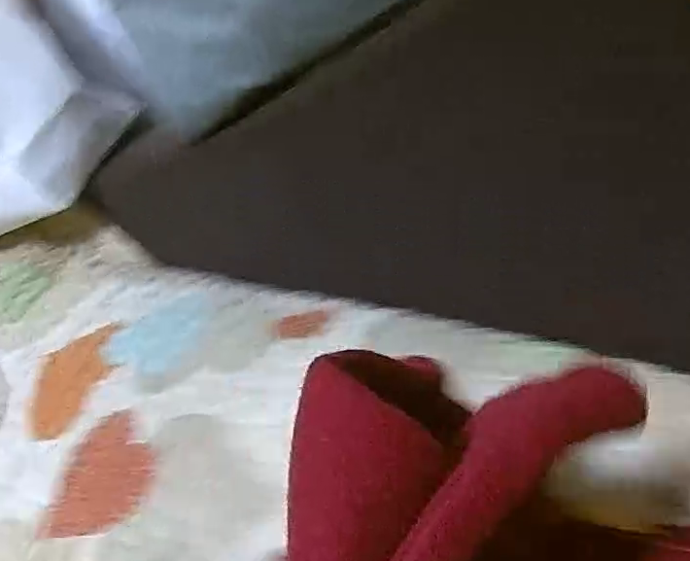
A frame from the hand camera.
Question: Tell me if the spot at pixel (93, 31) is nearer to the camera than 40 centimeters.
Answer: Nope

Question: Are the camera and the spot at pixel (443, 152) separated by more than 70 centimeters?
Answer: Nope

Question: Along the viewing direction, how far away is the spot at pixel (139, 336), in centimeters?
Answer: Close to 44.6 centimeters.

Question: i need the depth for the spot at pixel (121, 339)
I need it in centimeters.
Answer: Looks like 45.0 centimeters.

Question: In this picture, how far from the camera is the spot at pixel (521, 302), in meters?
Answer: It's 0.349 meters away.

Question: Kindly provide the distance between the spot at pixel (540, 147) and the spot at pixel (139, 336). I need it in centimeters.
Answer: Around 32.0 centimeters.

